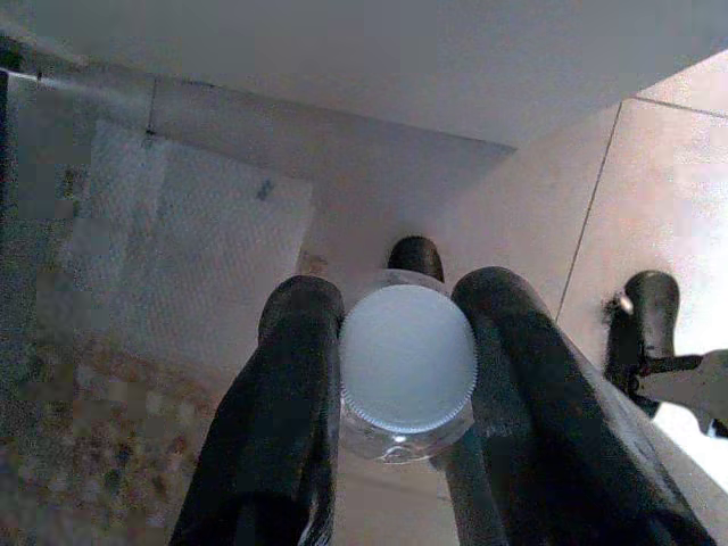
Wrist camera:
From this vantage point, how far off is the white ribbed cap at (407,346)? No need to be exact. 9 centimetres
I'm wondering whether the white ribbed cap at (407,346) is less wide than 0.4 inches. no
